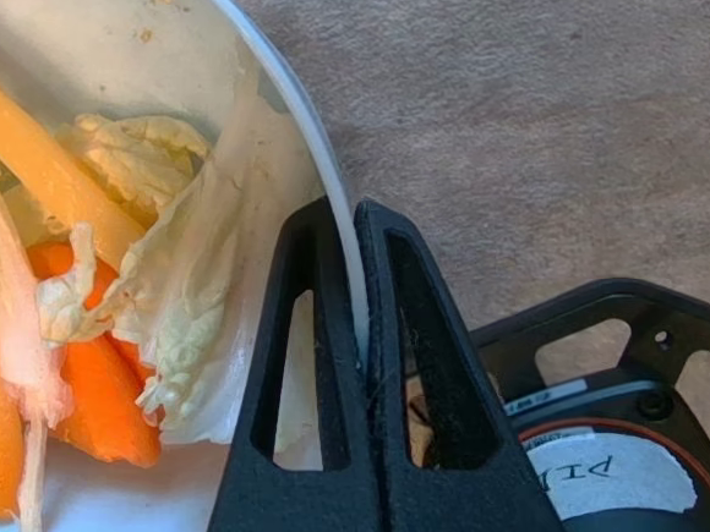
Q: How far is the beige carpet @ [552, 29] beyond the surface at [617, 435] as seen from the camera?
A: 48.5 cm
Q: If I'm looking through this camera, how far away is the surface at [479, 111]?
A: 76.0 cm
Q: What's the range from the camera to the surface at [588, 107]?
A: 75.5 cm
